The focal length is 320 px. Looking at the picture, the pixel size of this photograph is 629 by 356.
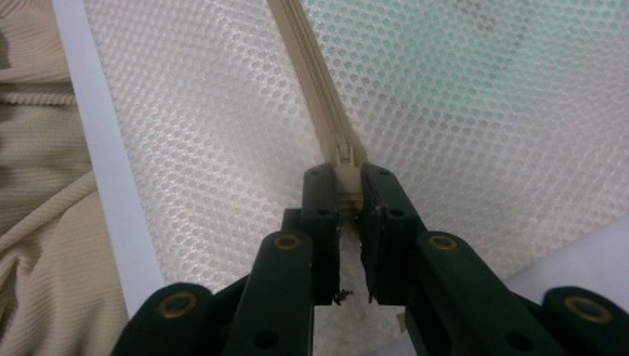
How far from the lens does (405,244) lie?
7.4 centimetres

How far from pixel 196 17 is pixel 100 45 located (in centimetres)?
4.5

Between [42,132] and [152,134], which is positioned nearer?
[152,134]

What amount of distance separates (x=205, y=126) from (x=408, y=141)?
0.275 feet

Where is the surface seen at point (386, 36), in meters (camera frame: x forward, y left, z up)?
(0.137, -0.031, 0.060)

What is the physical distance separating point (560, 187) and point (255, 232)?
11.8 cm

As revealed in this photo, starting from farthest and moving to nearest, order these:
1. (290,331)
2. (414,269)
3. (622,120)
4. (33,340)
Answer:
(33,340), (622,120), (414,269), (290,331)

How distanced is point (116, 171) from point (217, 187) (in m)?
0.044

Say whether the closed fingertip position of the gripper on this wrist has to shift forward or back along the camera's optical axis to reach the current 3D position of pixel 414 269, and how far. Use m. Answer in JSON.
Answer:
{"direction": "back", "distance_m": 0.041}

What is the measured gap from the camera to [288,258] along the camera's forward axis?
0.065m

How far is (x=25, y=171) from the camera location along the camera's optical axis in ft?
0.678

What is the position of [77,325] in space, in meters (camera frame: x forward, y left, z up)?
(0.185, 0.137, -0.086)

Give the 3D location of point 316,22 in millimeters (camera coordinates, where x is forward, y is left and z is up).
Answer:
(138, -1, 66)

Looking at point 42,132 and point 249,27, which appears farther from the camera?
point 42,132

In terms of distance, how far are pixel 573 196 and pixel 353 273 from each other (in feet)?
0.307

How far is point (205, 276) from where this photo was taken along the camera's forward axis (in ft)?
0.399

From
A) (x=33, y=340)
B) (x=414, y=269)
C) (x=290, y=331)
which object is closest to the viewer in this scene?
(x=290, y=331)

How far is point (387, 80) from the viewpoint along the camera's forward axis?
5.26 inches

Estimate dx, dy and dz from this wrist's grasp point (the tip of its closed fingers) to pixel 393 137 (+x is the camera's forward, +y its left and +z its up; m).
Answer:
(0.018, -0.023, 0.023)

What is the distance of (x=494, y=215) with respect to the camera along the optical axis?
12.4cm

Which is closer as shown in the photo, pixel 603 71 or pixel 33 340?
pixel 603 71

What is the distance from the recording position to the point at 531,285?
4.79 inches

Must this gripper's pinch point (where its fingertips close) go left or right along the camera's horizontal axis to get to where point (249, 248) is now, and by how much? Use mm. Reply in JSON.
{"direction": "left", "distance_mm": 32}

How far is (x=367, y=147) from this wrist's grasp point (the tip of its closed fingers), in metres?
0.020

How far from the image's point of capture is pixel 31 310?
0.183 meters

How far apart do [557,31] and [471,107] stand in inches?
1.99

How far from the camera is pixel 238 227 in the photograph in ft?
0.409
